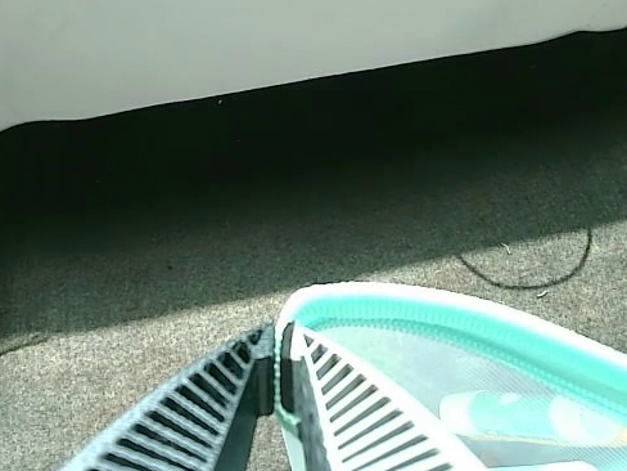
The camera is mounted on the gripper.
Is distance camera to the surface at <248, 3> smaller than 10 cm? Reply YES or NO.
NO
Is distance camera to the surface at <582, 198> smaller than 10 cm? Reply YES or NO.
NO
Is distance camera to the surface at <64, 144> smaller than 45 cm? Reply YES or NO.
YES
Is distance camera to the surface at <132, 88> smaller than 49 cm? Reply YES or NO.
YES
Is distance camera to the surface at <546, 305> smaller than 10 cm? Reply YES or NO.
NO
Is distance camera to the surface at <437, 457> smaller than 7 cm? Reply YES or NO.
NO
